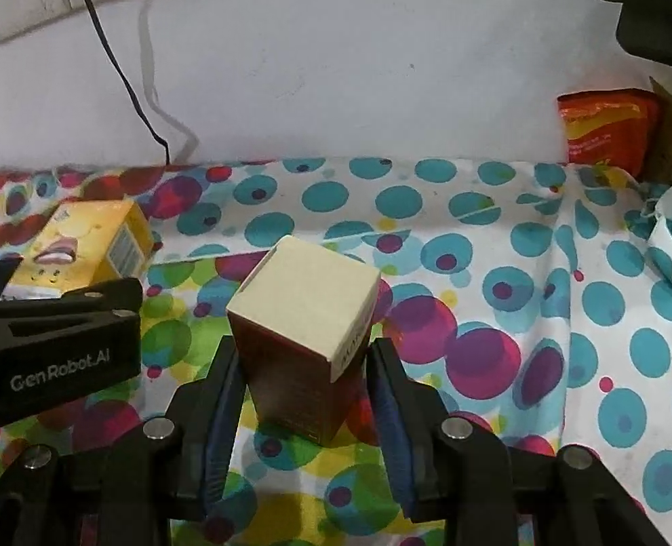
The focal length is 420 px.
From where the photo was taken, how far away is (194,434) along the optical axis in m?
0.077

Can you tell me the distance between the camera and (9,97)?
20.2cm

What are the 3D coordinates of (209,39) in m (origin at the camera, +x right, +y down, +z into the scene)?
(-0.065, -0.123, 0.187)

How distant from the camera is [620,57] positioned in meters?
0.175

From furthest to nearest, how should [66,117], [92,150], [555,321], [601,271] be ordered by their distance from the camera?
[92,150] > [66,117] > [601,271] > [555,321]

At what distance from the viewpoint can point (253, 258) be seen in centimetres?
19.1

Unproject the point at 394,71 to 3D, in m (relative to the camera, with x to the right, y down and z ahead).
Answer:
(0.032, -0.105, 0.200)

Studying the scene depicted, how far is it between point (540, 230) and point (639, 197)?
0.292 ft

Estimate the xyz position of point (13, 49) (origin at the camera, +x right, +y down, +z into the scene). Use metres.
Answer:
(-0.203, -0.139, 0.177)

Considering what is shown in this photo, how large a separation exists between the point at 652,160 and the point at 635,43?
0.288 ft

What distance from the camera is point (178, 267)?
0.190m

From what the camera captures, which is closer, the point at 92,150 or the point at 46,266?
the point at 46,266

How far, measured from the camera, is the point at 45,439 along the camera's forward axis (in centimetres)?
13.1

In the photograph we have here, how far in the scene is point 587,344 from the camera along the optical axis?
0.485 ft

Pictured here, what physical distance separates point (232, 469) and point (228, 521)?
0.74 inches

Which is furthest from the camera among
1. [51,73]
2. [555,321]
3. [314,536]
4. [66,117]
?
[66,117]

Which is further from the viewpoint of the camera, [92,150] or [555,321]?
[92,150]

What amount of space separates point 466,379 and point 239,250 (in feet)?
0.386

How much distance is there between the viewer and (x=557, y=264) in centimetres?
15.7

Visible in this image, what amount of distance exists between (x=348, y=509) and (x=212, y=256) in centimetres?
12.9

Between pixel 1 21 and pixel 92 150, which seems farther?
pixel 92 150

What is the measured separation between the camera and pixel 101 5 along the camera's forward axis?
0.165m

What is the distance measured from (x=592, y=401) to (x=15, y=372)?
0.592 ft
